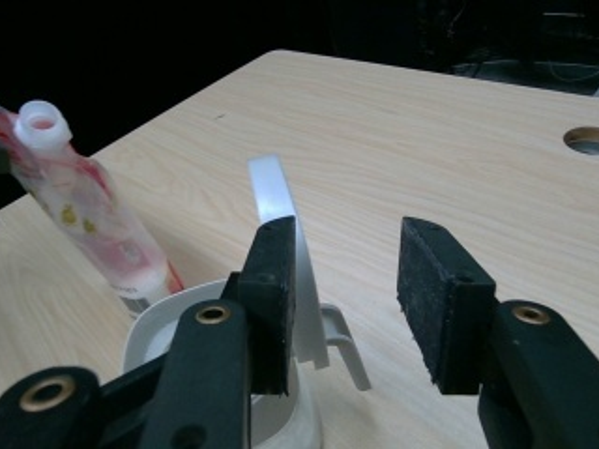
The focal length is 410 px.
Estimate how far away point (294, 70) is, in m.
0.654
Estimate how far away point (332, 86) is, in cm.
58.4
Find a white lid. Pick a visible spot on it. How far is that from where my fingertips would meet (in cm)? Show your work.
Where the fingertips would meet: at (345, 247), depth: about 11.2 cm
White lid: at (42, 131), depth: about 19.0 cm
Forward = object depth - fingertip depth = 19.0 - 11.2 = 7.8 cm
Right of the fingertips: about -13.7 cm
Down from the fingertips: about -5.0 cm
Distance = sqrt(forward^2 + right^2 + down^2) = sqrt(7.8^2 + (-13.7)^2 + (-5.0)^2) = 16.5 cm
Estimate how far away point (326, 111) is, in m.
0.536
